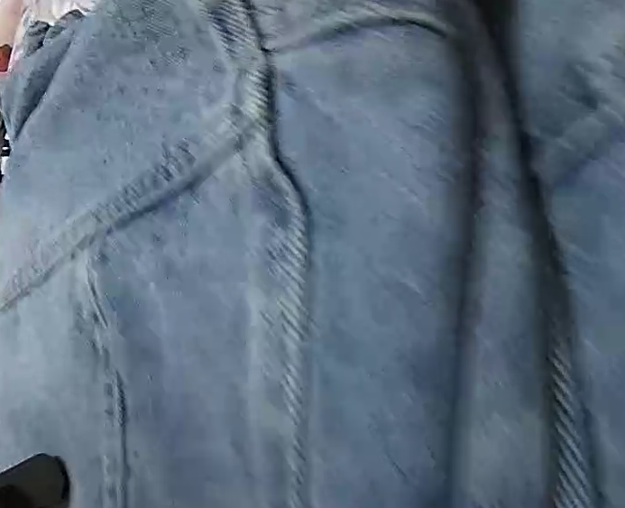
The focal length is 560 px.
Q1. More than 0.12 meters between the camera and the surface at (19, 471)? Reply YES or NO.
A1. YES.

Q2. Using depth, how far is the surface at (578, 121) from the surface at (206, 105)? Reply in plain English.
A2. As the crow flies, the surface at (578, 121) to the surface at (206, 105) is 0.067 meters.

Q3. What depth does the camera see the surface at (578, 121) at? Reply in plain English.
A3. Measured from the camera, the surface at (578, 121) is 0.070 meters away.

Q4. How far does the camera sit from the surface at (547, 444)? Reply in plain English.
A4. Relative to the camera, the surface at (547, 444) sits at a depth of 0.064 meters.

Q5. Find the depth of the surface at (206, 105). Reply in plain English.
A5. From the lens, the surface at (206, 105) is about 0.105 meters away.

Q6. Tell me if the surface at (579, 277) is nearer to the camera than 0.05 meters. Reply YES or NO.
A6. NO.

Q7. What's the depth to the surface at (275, 159)? Reply in plain English.
A7. The camera is separated from the surface at (275, 159) by 0.091 meters.

